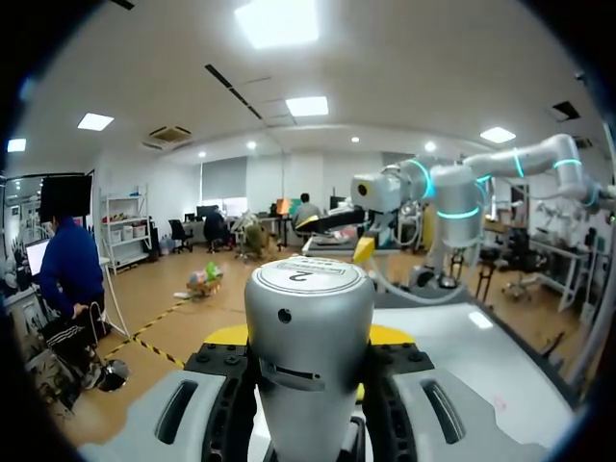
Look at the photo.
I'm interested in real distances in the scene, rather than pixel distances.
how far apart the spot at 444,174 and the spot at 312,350 42.0 centimeters
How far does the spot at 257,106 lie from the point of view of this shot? 256.5 centimeters
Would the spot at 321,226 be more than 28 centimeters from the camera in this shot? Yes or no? yes
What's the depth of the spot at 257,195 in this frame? 498.4 centimeters
